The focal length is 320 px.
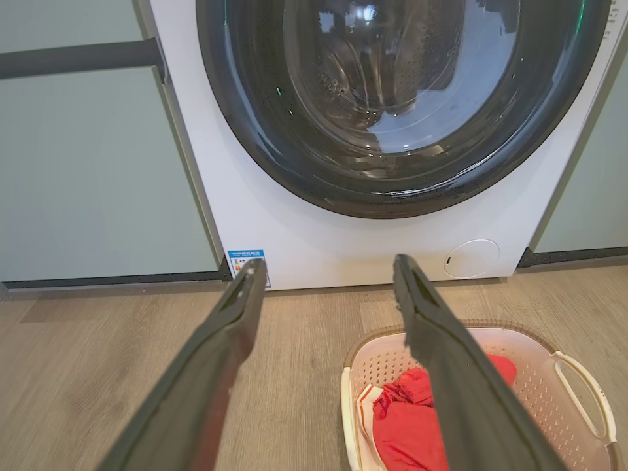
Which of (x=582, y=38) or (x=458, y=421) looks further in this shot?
(x=582, y=38)

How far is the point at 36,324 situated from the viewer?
0.723m

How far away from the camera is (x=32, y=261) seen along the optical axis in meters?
0.654

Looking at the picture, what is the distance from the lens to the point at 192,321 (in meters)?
0.697

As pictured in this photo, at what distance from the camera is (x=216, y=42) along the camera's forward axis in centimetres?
36.5

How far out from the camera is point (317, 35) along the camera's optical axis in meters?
0.408

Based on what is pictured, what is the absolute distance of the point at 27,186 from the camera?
53.8cm

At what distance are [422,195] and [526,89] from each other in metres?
0.200

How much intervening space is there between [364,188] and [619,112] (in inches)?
16.82

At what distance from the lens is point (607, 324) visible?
603 mm

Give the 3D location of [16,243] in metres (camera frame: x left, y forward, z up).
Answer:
(0.552, 0.621, -0.015)

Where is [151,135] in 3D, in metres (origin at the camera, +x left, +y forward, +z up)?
(0.236, 0.480, 0.147)

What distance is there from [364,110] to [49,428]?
72.2 centimetres

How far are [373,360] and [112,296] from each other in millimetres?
619

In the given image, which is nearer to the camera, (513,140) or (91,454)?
(513,140)

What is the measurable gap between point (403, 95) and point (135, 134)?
39.4 centimetres

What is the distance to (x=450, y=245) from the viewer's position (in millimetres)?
613

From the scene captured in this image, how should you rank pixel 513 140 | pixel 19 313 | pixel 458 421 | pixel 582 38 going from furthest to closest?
pixel 19 313 > pixel 513 140 > pixel 582 38 > pixel 458 421

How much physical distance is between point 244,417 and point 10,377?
1.539 feet

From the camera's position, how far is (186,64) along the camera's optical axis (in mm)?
406

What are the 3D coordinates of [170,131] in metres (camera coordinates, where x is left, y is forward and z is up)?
(0.207, 0.475, 0.151)

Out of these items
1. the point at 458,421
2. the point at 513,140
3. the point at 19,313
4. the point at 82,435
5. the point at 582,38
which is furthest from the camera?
the point at 19,313

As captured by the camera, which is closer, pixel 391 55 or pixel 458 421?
pixel 458 421
